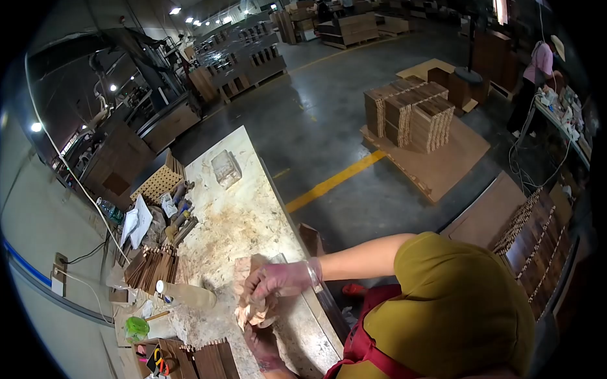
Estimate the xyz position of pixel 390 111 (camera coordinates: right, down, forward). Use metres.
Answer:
(0.755, -0.671, 1.520)

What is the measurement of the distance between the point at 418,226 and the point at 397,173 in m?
0.51

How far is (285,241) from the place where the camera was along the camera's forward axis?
64.6 cm

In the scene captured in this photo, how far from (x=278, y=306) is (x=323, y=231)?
1139mm

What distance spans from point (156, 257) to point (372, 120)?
6.400 ft

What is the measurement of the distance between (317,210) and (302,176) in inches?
15.86

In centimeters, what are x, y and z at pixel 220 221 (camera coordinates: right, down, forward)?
(-35.4, 14.0, 79.9)

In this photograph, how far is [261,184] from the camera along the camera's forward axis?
0.83 metres

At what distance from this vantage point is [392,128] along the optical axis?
1.63 m

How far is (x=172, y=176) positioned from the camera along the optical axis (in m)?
1.01

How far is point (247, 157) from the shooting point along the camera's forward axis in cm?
96.4

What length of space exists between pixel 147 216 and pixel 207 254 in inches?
16.89

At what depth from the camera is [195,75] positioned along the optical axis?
4576 mm

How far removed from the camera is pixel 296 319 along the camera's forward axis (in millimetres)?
476

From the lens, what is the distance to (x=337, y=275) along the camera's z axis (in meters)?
0.34

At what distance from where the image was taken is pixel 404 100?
4.743 feet

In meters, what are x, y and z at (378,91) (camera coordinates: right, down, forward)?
(0.687, -0.891, 1.565)
